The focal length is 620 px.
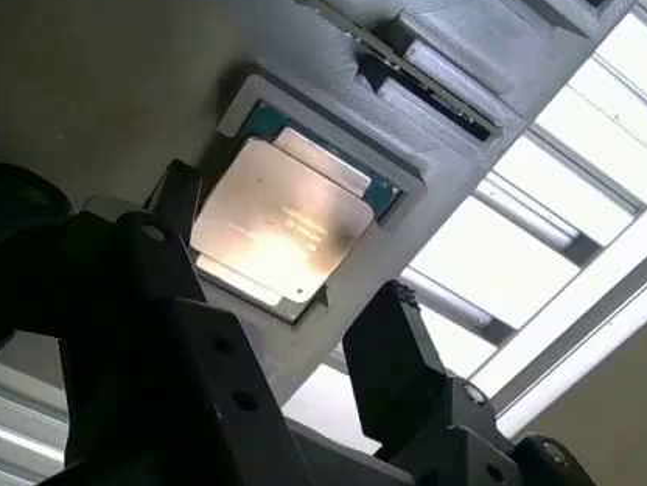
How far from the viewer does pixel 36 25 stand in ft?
0.50

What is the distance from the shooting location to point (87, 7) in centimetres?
15.2

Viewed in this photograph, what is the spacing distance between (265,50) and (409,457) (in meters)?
0.11

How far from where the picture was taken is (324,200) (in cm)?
16.9

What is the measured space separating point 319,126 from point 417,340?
62mm

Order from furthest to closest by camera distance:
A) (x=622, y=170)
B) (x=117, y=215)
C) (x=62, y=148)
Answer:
(x=622, y=170) → (x=62, y=148) → (x=117, y=215)

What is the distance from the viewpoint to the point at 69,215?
0.332 ft

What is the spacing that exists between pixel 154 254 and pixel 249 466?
49mm

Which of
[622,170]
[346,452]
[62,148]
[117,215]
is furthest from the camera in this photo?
[622,170]

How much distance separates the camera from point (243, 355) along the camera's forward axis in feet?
0.28

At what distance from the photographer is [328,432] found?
0.794 feet

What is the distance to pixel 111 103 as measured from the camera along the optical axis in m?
0.16

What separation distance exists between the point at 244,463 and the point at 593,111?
0.16 m

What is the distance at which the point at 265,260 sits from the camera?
0.18 m

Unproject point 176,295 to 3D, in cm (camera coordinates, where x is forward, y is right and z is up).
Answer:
(9.7, -2.4, -0.8)

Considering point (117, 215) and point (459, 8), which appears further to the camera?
point (459, 8)

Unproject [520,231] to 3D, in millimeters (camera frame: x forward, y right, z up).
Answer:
(205, 63, 4)

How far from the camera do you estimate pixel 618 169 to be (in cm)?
19.8

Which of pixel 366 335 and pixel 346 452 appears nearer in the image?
pixel 346 452

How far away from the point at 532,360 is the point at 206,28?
0.16m

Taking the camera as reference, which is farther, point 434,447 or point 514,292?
point 514,292

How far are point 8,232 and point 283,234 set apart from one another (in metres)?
0.09

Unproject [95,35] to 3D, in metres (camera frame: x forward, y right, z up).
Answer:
(0.156, -0.059, 0.053)
